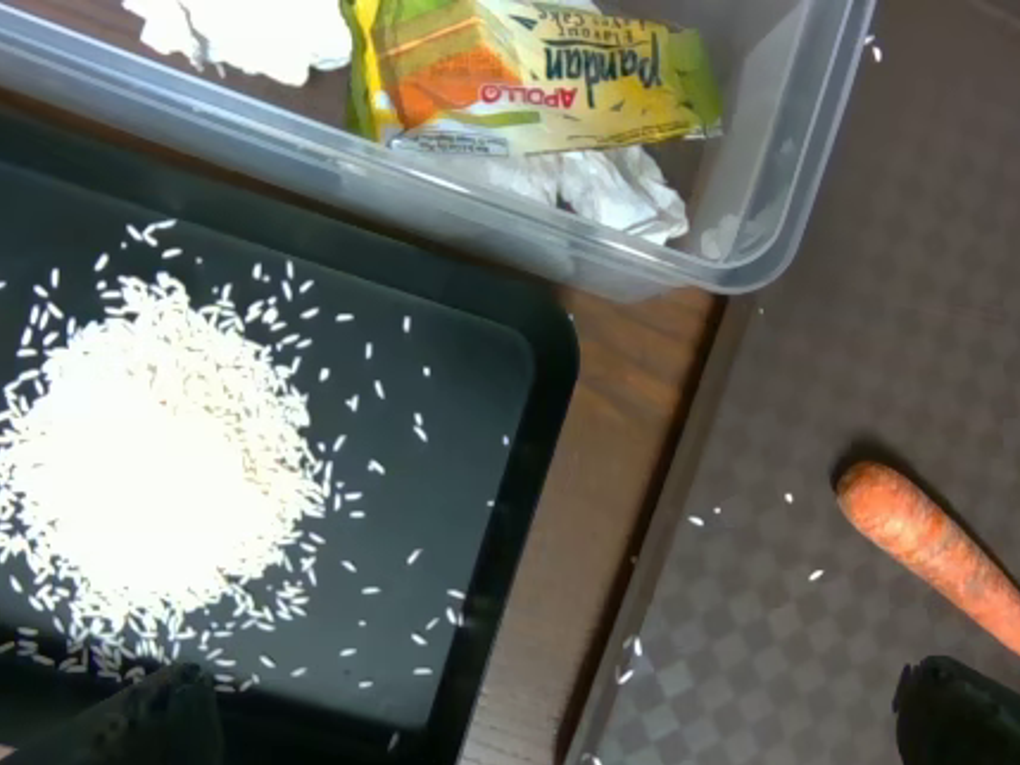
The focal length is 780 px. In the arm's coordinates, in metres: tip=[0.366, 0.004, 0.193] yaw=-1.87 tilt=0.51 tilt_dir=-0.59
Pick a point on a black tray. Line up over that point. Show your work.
Black tray: at (27, 198)
Spot straight below the gripper: (465, 531)
Gap right in the image ≈ -0.156 m
Gap up in the image ≈ 0.117 m
Image right, in the arm's axes = (cos(yaw), sin(yaw)) = (cos(-1.87), sin(-1.87)) = (-0.295, -0.956)
Image up, in the arm's axes = (-sin(yaw), cos(yaw)) = (0.956, -0.295)
Move = gap right * image right + gap up * image up = -0.156 * (-0.295, -0.956) + 0.117 * (0.956, -0.295) = (0.158, 0.115) m
New position = tip + move = (0.366, 0.004) + (0.158, 0.115) = (0.524, 0.119) m
Distance to move = sqrt(0.158^2 + 0.115^2) = 0.195 m
Lined up before the move (within 0.02 m)? 0.195 >= 0.02, so no
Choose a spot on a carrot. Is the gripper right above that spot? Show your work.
Carrot: at (897, 519)
Spot straight below the gripper: (465, 531)
Gap right in the image ≈ 0.161 m
Gap up in the image ≈ 0.007 m
Image right, in the arm's axes = (cos(yaw), sin(yaw)) = (cos(-1.87), sin(-1.87)) = (-0.295, -0.956)
Image up, in the arm's axes = (-sin(yaw), cos(yaw)) = (0.956, -0.295)
Move = gap right * image right + gap up * image up = 0.161 * (-0.295, -0.956) + 0.007 * (0.956, -0.295) = (-0.041, -0.156) m
New position = tip + move = (0.366, 0.004) + (-0.041, -0.156) = (0.325, -0.152) m
Distance to move = sqrt((-0.041)^2 + (-0.156)^2) = 0.161 m
Lined up (within 0.02 m)? 0.161 >= 0.02, so no
